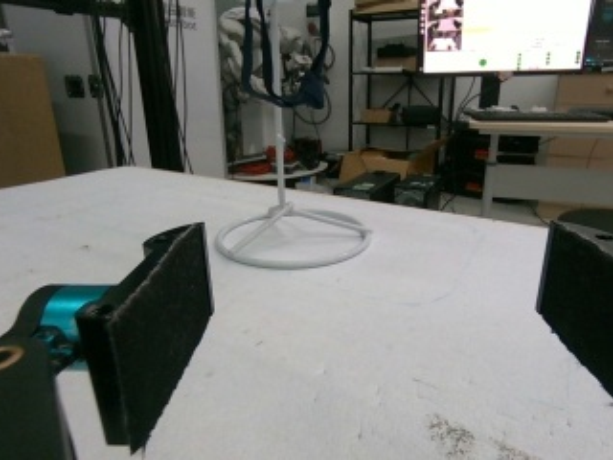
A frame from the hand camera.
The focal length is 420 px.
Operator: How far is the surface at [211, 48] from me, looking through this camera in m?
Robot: Approx. 2.52 meters.
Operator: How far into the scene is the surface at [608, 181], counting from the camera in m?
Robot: Approx. 1.60 meters.
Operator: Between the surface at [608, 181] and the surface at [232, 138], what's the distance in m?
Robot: Approx. 2.53 meters.
